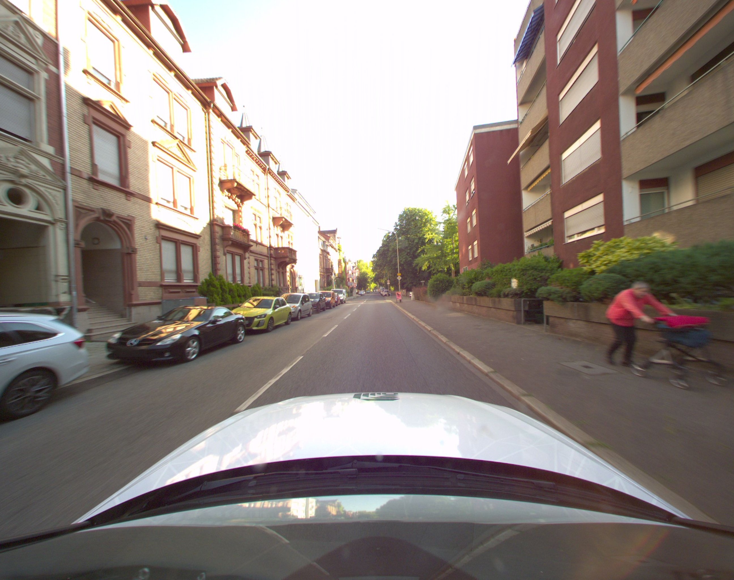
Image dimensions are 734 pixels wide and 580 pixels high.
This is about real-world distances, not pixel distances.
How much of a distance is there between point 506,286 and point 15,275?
1714 cm

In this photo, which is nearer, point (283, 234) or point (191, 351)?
point (191, 351)

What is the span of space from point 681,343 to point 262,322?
1142 centimetres

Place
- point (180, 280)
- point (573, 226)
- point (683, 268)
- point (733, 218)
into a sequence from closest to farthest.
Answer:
1. point (683, 268)
2. point (733, 218)
3. point (573, 226)
4. point (180, 280)

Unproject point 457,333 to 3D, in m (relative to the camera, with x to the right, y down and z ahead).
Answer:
(2.77, 1.45, 8.91)

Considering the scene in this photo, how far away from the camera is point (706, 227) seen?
649cm

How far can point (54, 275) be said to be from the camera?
8.76 metres

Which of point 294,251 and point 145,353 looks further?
point 294,251

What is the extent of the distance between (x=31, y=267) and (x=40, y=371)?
26.6 ft

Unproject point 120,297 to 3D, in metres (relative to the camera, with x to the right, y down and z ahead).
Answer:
(-10.36, 0.38, 11.30)

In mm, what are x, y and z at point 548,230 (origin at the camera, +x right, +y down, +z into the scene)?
(11430, -3699, 17854)

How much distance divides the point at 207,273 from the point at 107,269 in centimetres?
405

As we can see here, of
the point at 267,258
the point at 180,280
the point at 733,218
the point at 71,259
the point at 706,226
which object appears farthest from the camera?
the point at 267,258

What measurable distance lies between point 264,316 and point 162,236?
6.91m

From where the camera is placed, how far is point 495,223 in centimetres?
2244

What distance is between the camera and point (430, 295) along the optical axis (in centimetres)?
2342

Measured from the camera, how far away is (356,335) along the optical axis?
942 cm

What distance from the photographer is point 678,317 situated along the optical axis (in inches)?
150

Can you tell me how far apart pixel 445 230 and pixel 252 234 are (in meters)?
30.0

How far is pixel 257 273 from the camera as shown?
78.6ft

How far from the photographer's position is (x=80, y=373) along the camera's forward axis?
184 inches

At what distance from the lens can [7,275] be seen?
352 inches

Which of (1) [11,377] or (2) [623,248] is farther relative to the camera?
(2) [623,248]
